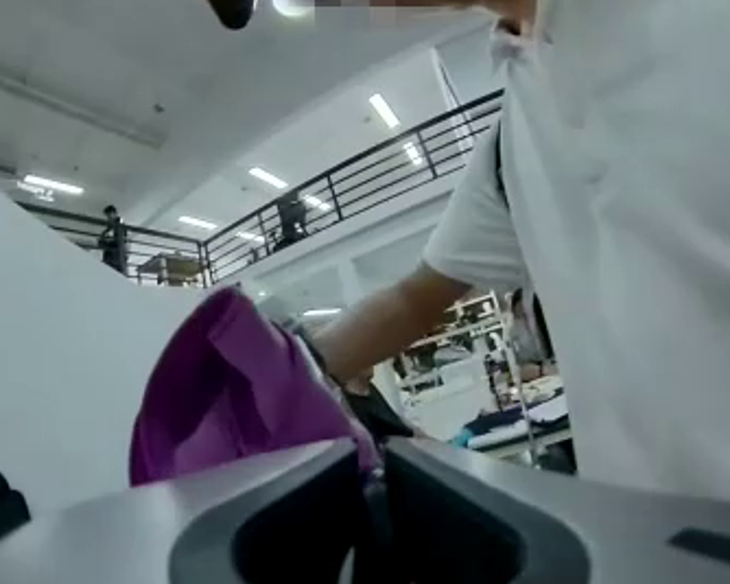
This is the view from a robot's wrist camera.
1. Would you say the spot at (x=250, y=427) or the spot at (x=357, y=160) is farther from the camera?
The spot at (x=357, y=160).
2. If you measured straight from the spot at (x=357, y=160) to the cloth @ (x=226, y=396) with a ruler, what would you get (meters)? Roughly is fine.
4.5 meters.
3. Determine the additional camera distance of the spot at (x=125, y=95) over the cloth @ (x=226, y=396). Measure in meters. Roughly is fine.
3.9 meters.
